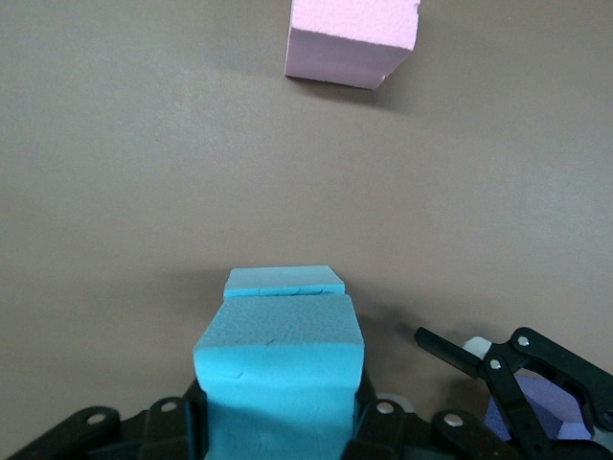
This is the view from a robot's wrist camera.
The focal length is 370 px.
the depth at the sky-blue block located at <278, 373>?
1. 24.9 cm
2. 11.9 cm
Answer: 2
how far is it point <420, 357> to the sky-blue block located at <278, 373>
1. 16.5 cm
2. 28.3 cm
Answer: 1
Q: distance between point <196, 329> and point <225, 341>?
1. 38.4 cm
2. 12.4 cm
3. 21.8 cm
4. 67.8 cm
Answer: 2
which one is more distant point <225, 341> or point <196, 329>
1. point <225, 341>
2. point <196, 329>
Answer: 2
Give the depth of point <527, 299> relative to the camera.
1. 25.9 cm
2. 49.8 cm
Answer: 1
How far away does point <525, 196> sit from the point where this was shot?
1. 46.3 cm
2. 25.1 cm
Answer: 2
distance from camera to point <420, 357>?
1. 25.4 cm
2. 12.9 cm
Answer: 1
Please give distance of point <525, 196> from point <527, 299>.
1. 25.9 cm
2. 13.6 cm
3. 49.1 cm
4. 7.2 cm
Answer: 4
